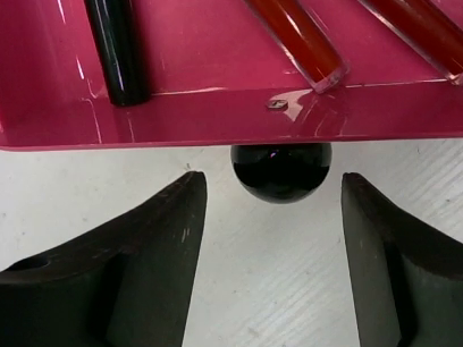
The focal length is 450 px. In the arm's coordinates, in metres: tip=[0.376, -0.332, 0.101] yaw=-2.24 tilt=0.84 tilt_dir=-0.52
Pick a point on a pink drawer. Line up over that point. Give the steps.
Pink drawer: pixel (297, 121)
Going straight down, the gripper lands at: (271, 181)
Gap right in the picture ≈ 0.014 m
Gap up in the picture ≈ 0.021 m
Picture right, in the arm's axes = (cos(yaw), sin(yaw)) = (cos(-2.24), sin(-2.24)) = (-0.620, -0.784)
Picture up, in the arm's axes = (-sin(yaw), cos(yaw)) = (0.784, -0.620)
Move = gap right × picture right + gap up × picture up = 0.014 × (-0.620, -0.784) + 0.021 × (0.784, -0.620) = (0.008, -0.024) m
New position = tip + move = (0.376, -0.332) + (0.008, -0.024) = (0.384, -0.356) m
Distance to move = √(0.008² + (-0.024)²) = 0.025 m
Lined up before the move (within 0.02 m)? 0.025 ≥ 0.02, so no
